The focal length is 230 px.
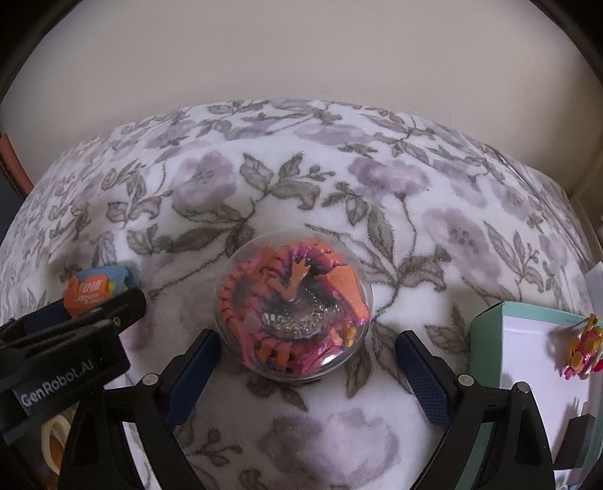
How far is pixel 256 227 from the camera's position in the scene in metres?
0.148

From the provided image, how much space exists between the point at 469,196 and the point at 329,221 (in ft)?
0.463

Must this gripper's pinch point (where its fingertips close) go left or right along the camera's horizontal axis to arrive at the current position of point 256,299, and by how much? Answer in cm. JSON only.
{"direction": "left", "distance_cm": 2.2}

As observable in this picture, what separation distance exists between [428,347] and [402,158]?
167mm

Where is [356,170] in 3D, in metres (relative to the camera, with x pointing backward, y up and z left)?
(-0.175, 0.077, -0.041)

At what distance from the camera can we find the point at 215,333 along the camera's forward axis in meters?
0.108

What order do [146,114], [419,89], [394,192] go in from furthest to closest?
1. [146,114]
2. [419,89]
3. [394,192]

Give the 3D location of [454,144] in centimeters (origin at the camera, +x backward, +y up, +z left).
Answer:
(-21.4, 15.0, -18.4)

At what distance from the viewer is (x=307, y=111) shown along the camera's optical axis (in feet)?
0.769

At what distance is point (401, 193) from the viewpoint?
163mm

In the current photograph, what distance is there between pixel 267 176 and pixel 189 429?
0.181 m

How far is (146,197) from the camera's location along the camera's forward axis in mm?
168

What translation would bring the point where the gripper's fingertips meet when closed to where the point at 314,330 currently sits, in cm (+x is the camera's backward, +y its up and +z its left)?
(3.6, 1.0, -0.2)

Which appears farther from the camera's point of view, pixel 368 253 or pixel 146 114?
pixel 146 114

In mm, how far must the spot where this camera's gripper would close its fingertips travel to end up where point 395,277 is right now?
60

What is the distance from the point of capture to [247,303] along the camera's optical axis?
98 millimetres

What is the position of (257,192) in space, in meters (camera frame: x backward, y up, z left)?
(-0.163, 0.054, 0.035)

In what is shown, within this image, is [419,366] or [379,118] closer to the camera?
[419,366]

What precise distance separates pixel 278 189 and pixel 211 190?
55 millimetres

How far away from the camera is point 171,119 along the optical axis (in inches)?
10.08

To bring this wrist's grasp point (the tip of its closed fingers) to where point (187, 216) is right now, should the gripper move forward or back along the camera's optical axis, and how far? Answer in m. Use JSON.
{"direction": "forward", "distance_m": 0.025}

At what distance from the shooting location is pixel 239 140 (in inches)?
7.78

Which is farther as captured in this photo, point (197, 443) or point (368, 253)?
point (368, 253)

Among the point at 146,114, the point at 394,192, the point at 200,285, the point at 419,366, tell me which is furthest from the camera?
the point at 146,114

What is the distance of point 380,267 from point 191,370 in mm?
114

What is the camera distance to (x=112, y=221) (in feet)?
0.518

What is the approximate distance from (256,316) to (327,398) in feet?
0.176
